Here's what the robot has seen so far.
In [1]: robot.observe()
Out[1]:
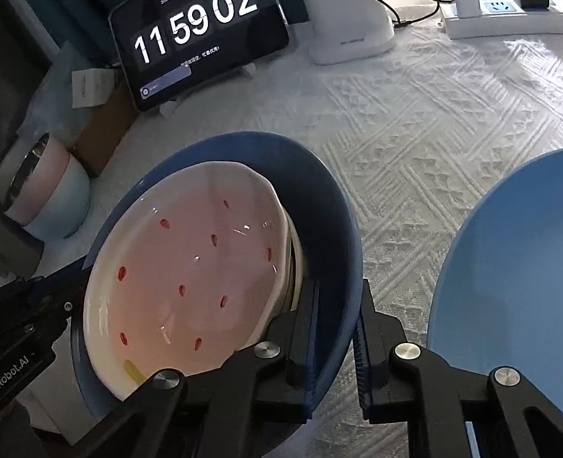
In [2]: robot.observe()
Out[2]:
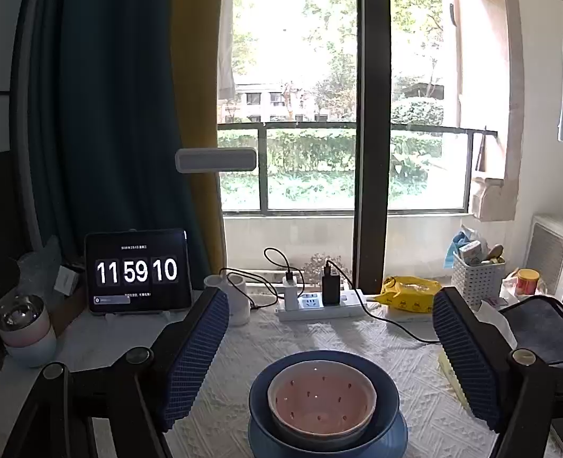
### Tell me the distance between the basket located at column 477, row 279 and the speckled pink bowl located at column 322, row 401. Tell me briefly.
Estimated: 41.9 centimetres.

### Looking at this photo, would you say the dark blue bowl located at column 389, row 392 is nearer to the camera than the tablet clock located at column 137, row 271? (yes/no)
yes

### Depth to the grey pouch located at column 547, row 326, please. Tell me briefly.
Its depth is about 42.0 centimetres.

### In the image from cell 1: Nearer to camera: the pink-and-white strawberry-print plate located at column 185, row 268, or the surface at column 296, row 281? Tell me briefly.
That would be the surface at column 296, row 281.

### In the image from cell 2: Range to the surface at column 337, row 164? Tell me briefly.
The depth is 212.7 centimetres.

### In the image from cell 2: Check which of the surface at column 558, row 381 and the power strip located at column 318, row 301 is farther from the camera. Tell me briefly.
Looks like the power strip located at column 318, row 301.

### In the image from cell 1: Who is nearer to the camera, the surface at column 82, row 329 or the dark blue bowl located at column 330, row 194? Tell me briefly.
The dark blue bowl located at column 330, row 194 is closer to the camera.

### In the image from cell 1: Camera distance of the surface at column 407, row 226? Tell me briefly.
I'd estimate 19.2 centimetres.

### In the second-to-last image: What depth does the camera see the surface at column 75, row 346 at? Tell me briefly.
14.9 centimetres.

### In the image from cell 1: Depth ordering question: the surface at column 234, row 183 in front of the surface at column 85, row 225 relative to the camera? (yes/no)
yes

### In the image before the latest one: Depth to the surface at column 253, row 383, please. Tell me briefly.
Looks like 7.3 centimetres.

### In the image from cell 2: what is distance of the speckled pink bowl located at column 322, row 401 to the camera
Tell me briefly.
About 37.3 centimetres.

